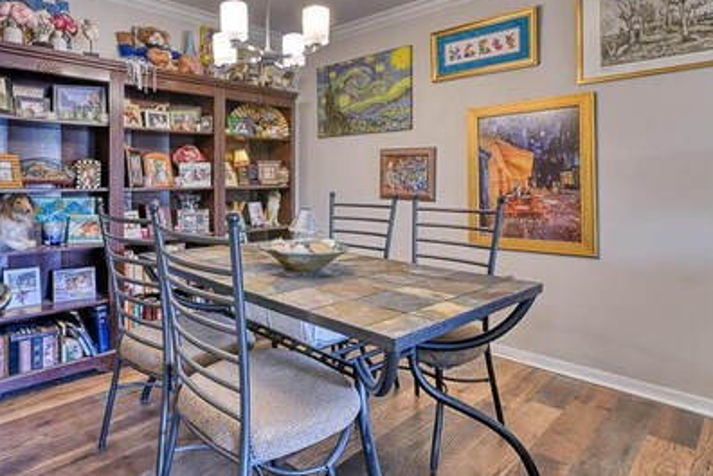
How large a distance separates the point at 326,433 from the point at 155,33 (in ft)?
9.00

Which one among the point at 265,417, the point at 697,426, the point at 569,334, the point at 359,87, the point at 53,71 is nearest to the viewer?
the point at 265,417

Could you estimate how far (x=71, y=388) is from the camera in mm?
2429

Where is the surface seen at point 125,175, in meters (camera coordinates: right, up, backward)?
(-1.55, 0.41, -2.76)

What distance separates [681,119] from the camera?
2.68 meters

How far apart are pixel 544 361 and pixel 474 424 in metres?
0.99

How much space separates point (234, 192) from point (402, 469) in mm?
2443

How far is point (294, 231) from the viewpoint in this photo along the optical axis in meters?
2.04

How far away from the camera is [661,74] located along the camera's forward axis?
270 centimetres

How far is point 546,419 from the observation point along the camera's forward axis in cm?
257

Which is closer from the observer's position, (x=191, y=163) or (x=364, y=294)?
(x=364, y=294)

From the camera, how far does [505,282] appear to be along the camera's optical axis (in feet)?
6.06

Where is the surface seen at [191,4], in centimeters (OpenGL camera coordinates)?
(-124, 175, -306)

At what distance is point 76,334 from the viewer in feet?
8.25

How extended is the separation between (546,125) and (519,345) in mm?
1428

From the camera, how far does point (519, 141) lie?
3.11m

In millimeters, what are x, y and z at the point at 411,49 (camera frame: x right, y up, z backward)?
(393, 1454, -3464)

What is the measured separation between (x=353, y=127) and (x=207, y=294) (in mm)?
2869

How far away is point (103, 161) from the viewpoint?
2.58 meters

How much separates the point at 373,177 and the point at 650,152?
5.77ft

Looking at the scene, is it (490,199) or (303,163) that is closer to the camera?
(490,199)

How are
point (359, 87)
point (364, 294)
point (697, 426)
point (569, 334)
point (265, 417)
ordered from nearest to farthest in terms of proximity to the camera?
point (265, 417) → point (364, 294) → point (697, 426) → point (569, 334) → point (359, 87)

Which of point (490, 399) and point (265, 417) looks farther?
point (490, 399)
